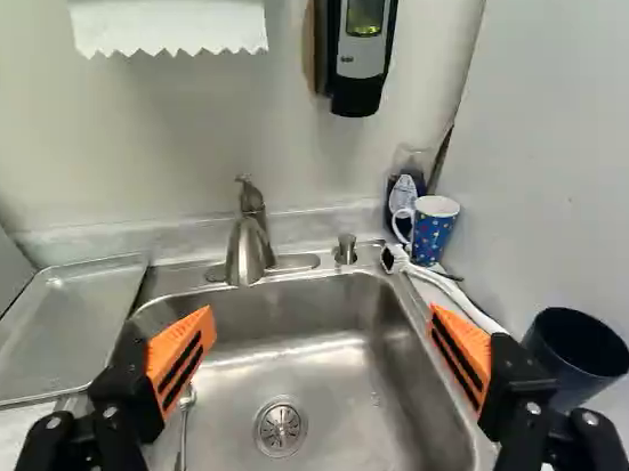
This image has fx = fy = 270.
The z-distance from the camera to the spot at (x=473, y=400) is 12 centimetres.
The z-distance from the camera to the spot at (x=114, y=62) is 46 centimetres.
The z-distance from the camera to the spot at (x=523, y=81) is 39 centimetres.
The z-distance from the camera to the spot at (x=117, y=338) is 47 centimetres.
